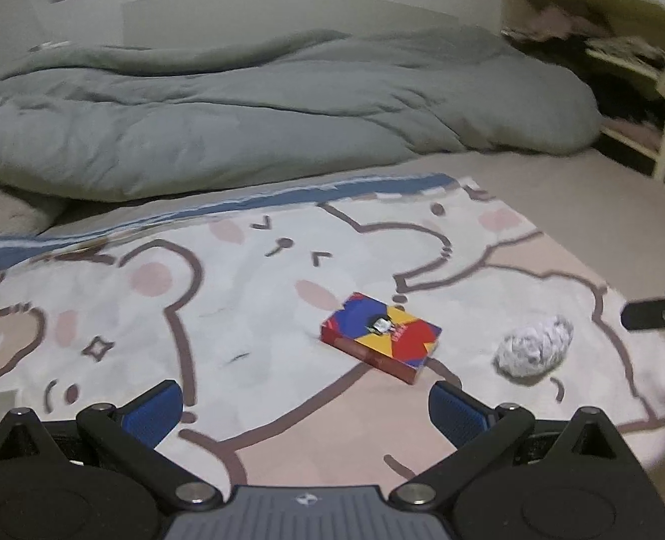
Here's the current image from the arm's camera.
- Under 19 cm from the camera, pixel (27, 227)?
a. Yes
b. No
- b
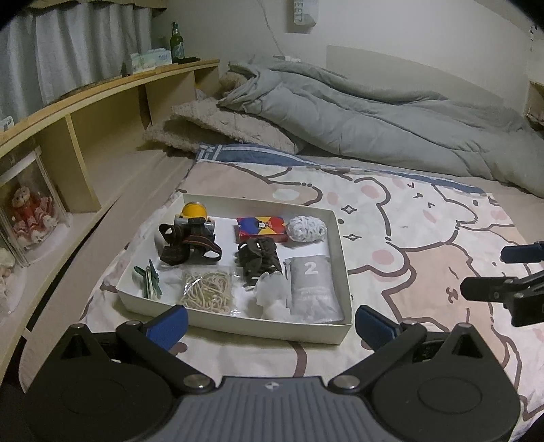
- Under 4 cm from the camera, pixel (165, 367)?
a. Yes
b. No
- b
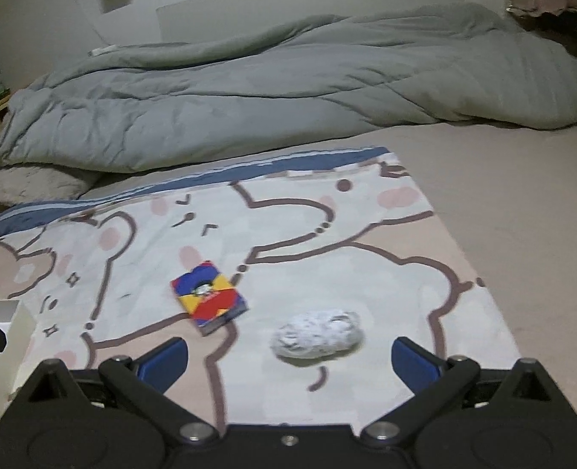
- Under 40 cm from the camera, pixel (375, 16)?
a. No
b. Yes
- a
